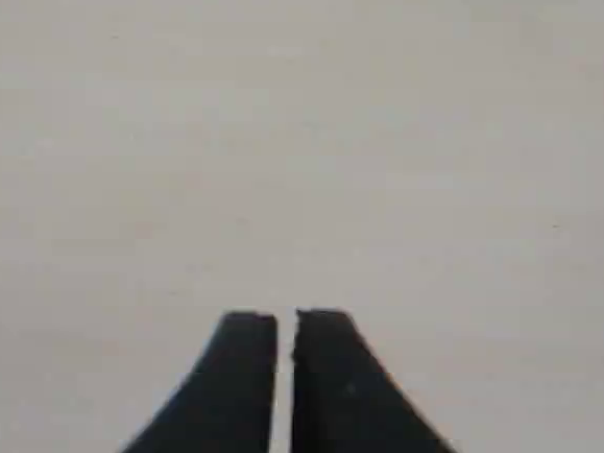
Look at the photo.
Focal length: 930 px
deeper of the spot at [166, 27] and the spot at [151, 388]: the spot at [166, 27]
dist the spot at [11, 16] to the spot at [527, 267]: 12.9 in
the spot at [81, 378] range from camera: 13.3 in
distance between the spot at [81, 378] and the spot at [166, 27]: 11.3 in
